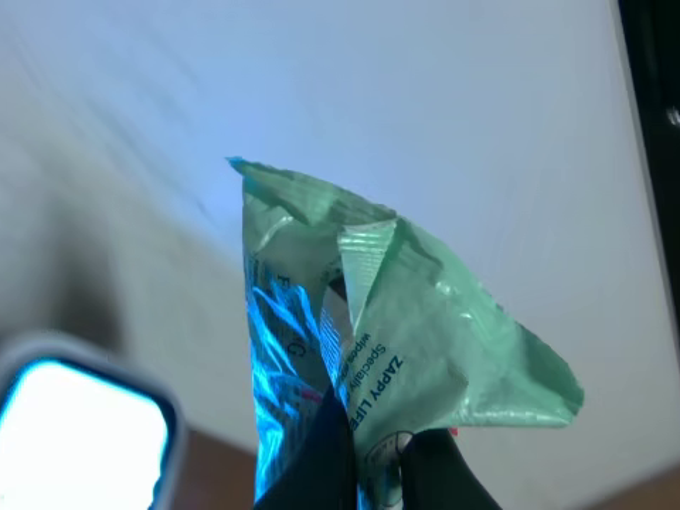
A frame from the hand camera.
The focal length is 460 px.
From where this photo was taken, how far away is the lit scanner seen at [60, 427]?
17.4 centimetres

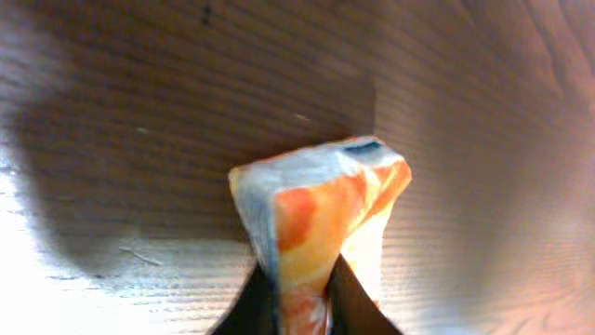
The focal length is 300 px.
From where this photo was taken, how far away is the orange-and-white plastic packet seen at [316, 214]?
7.8 centimetres

